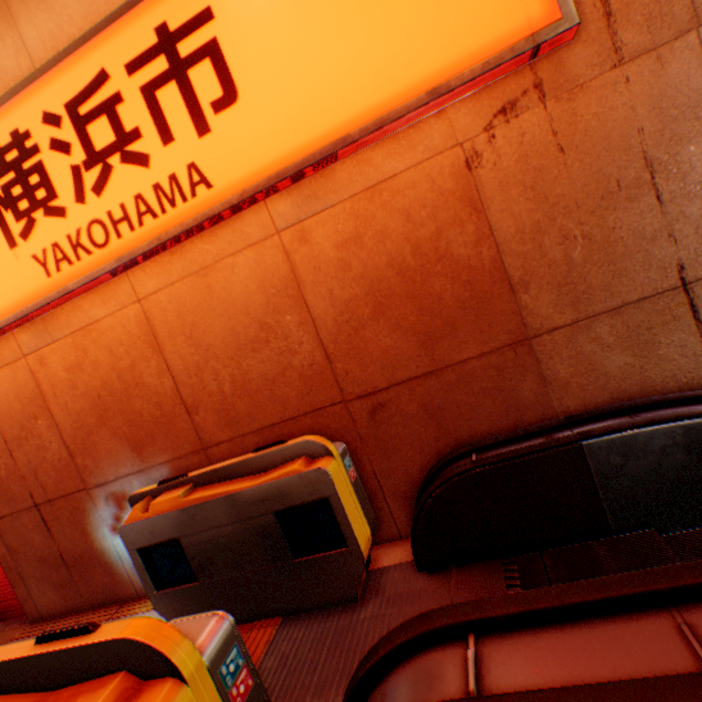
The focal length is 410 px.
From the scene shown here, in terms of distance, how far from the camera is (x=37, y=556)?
4.68 meters

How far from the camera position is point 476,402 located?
126 inches

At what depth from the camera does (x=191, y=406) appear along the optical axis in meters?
3.84

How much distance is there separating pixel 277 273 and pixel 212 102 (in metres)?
1.33

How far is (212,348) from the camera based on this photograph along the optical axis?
12.1 ft

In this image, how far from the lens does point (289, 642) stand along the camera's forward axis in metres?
2.86

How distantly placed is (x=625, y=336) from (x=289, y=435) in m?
2.75

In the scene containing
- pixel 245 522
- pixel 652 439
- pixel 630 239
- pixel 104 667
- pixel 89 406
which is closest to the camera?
pixel 104 667

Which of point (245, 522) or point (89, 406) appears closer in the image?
point (245, 522)

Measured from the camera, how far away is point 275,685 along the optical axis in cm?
253

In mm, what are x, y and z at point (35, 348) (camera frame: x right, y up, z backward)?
(-3152, 22, -4164)

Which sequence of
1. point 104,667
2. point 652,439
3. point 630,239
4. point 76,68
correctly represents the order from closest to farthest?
point 104,667
point 652,439
point 630,239
point 76,68

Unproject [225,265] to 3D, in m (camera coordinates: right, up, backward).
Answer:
(-1.06, 0.73, -3.51)

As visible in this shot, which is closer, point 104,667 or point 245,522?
point 104,667

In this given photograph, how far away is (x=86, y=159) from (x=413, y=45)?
2723 mm

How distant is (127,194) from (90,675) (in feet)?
10.6

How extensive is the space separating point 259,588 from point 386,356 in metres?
2.06

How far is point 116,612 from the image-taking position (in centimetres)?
429

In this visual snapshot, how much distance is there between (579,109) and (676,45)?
614 mm

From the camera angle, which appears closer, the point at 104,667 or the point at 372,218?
the point at 104,667

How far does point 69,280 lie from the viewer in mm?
3686

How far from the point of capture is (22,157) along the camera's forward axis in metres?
3.58

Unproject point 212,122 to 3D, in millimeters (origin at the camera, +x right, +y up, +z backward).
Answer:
(-1040, 1716, -3130)
